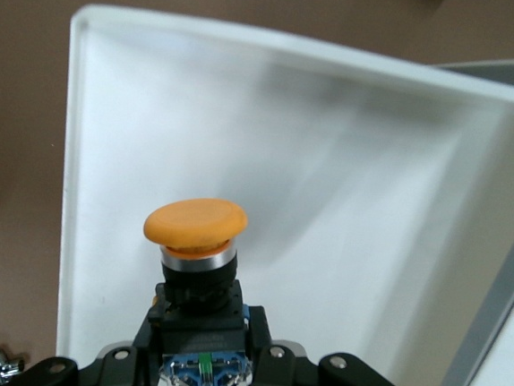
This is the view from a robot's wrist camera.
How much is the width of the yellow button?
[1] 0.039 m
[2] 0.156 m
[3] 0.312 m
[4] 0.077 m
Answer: [1] 0.039 m
